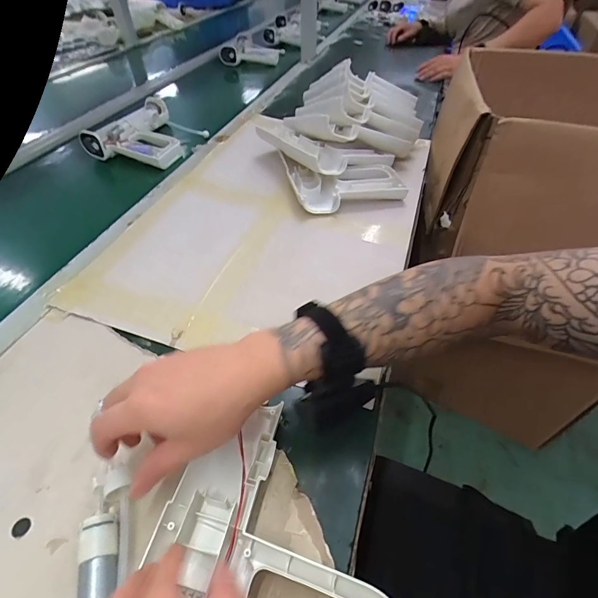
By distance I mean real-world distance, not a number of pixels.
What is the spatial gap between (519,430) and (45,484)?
1.17 m

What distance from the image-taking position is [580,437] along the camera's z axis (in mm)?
988

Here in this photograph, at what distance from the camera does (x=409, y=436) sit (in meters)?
1.12

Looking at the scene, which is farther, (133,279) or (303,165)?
(303,165)

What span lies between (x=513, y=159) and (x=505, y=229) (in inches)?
5.29

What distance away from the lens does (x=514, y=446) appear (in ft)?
3.50

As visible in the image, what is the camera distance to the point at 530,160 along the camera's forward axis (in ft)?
1.58

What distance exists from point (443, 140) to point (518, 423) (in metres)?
0.87

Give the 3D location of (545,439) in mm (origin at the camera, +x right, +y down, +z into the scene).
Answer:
(713, 404, 1028)

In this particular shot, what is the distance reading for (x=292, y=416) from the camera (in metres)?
0.35

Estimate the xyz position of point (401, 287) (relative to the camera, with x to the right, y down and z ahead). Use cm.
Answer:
(8.4, -0.9, 29.1)

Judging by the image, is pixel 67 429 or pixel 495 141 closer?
pixel 67 429

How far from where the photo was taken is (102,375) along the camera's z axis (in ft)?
1.24

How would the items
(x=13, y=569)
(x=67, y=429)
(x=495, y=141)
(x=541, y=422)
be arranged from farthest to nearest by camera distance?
(x=541, y=422) → (x=495, y=141) → (x=67, y=429) → (x=13, y=569)

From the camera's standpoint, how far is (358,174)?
2.057ft

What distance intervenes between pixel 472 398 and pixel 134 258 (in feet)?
3.30

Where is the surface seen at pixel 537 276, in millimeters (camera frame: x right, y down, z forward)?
(181, -17, 270)

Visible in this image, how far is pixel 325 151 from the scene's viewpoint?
0.65 metres

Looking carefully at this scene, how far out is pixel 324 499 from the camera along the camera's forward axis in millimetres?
301

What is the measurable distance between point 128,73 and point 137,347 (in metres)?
1.70

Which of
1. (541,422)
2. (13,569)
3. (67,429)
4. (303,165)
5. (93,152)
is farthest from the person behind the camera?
(541,422)

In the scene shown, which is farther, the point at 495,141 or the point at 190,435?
the point at 495,141

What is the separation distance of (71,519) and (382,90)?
2.872ft
